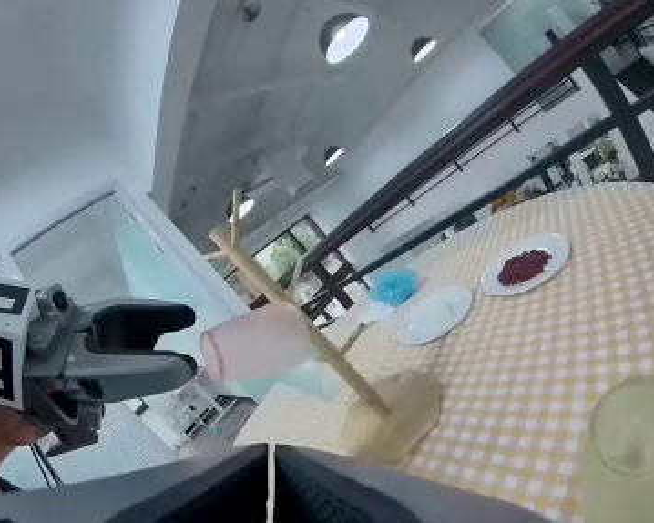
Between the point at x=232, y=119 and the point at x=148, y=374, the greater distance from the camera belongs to the point at x=232, y=119.
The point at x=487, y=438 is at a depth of 0.223 m.
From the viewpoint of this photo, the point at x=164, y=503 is 0.044 m away.
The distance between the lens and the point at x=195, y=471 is 0.064 m.
